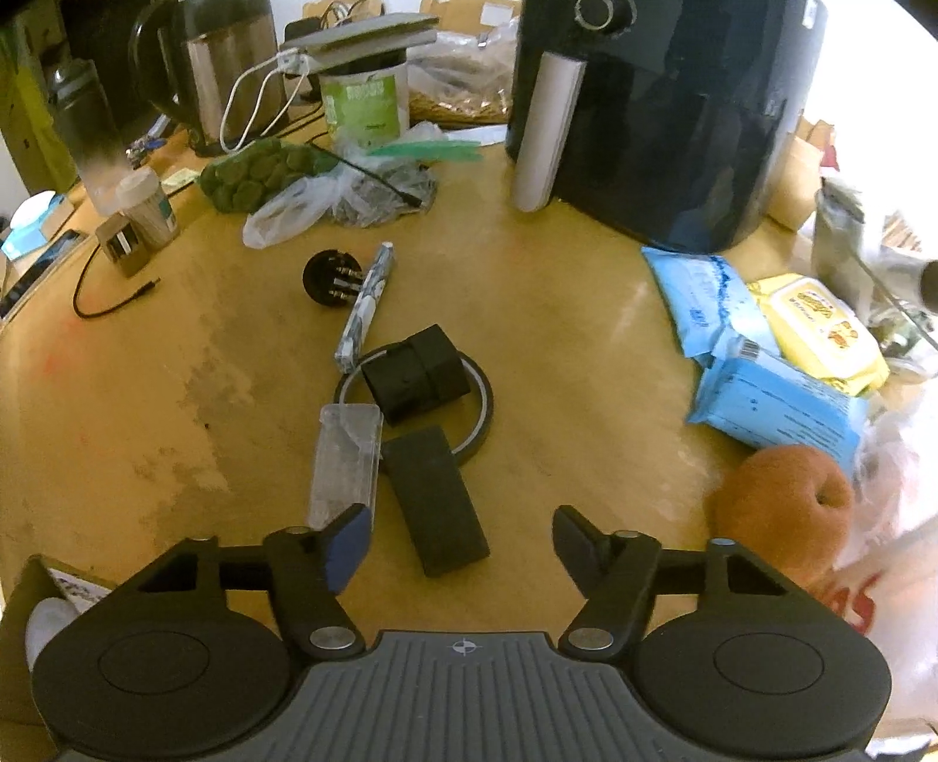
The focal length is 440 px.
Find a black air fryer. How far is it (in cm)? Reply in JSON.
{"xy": [663, 112], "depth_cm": 24.0}
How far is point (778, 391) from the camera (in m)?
0.218
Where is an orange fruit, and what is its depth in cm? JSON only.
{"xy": [786, 507], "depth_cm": 15.9}
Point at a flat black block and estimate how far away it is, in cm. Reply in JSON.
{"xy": [437, 499], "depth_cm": 19.9}
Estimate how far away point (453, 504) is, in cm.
19.8
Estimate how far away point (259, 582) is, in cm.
7.8
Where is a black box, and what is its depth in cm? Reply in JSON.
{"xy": [417, 373], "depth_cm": 21.8}
